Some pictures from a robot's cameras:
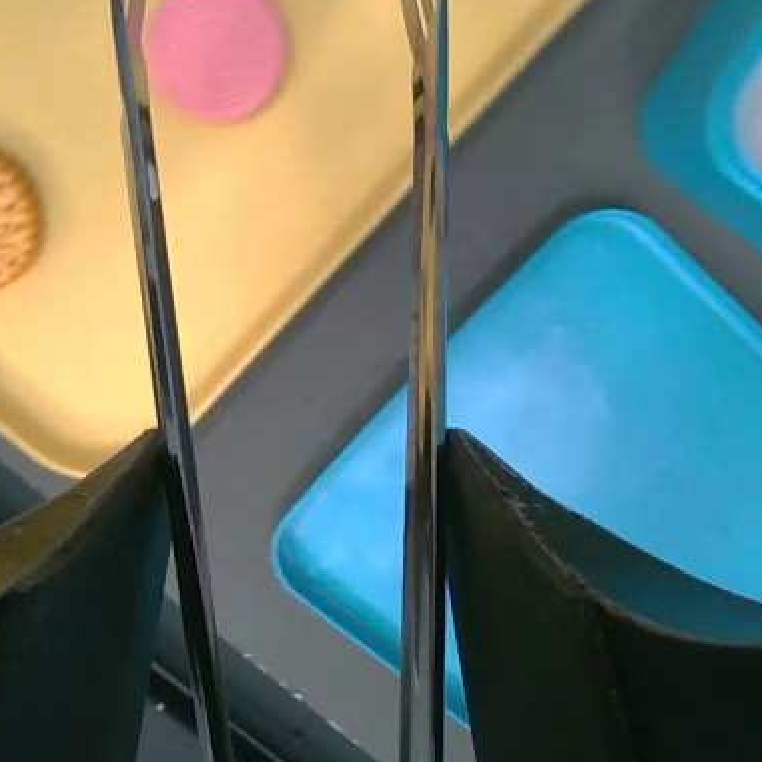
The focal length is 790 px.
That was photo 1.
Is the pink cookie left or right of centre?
Left
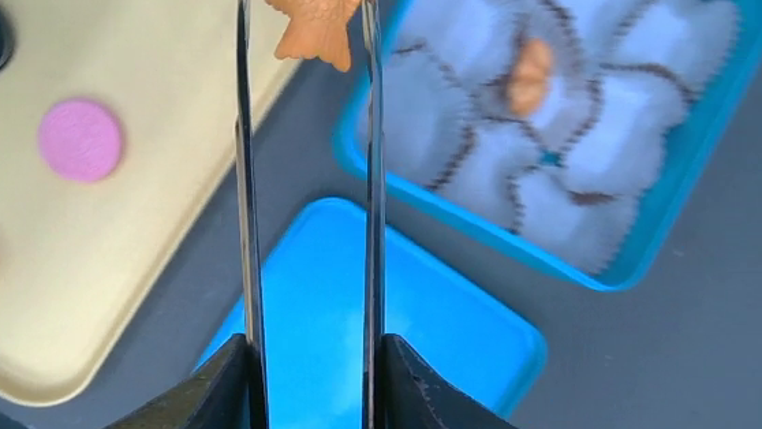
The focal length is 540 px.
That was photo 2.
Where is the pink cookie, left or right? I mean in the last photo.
Left
